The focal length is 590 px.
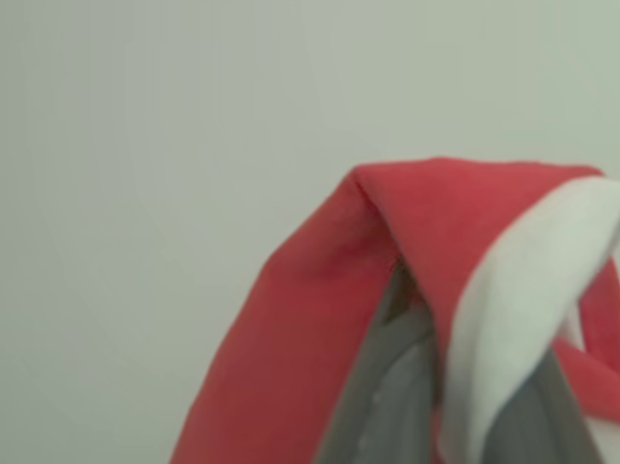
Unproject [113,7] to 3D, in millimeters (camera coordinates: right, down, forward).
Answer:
(-132, -156, 437)

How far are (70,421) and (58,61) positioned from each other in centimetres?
26.8

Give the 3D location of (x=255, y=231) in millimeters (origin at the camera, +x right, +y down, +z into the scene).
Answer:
(-42, -1, 519)

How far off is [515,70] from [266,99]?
244 mm

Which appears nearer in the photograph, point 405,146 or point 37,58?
point 37,58

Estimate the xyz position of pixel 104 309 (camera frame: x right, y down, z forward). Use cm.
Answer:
(-15.0, 5.8, 49.8)

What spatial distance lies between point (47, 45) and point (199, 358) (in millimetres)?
266

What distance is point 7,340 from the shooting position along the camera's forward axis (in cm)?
48.0

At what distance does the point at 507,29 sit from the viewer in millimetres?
530

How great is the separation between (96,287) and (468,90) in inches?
13.83

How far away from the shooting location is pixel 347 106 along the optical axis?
51.0 centimetres

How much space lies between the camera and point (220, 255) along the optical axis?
20.34 inches

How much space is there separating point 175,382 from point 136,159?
0.188m

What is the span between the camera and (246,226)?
1.696 ft

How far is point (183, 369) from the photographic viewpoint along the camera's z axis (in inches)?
20.86

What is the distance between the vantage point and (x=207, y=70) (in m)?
0.469

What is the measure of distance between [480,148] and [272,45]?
215 millimetres

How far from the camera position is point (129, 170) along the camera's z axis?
47.6 cm

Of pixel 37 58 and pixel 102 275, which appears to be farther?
pixel 102 275

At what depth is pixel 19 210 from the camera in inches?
18.18

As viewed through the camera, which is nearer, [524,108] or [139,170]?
[139,170]
